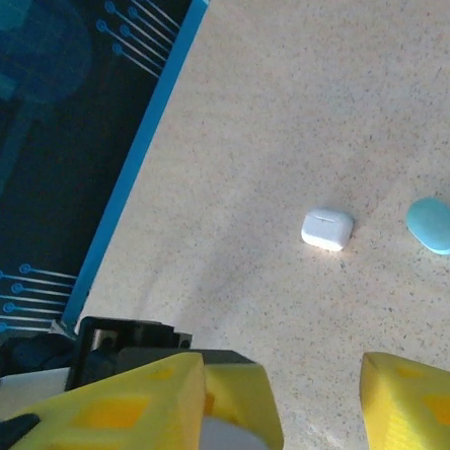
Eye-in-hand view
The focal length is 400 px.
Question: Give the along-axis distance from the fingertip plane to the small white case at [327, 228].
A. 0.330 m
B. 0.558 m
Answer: A.

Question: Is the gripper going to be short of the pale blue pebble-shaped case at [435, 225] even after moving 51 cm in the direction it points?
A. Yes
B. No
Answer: B.

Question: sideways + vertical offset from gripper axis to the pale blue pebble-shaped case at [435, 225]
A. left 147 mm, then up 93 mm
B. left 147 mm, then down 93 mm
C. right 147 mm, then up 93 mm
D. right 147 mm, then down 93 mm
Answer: D.

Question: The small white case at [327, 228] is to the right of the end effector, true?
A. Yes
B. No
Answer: A.

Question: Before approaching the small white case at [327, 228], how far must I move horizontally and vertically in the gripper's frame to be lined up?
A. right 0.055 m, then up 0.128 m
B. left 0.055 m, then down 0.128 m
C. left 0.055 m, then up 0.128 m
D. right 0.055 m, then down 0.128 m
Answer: D.

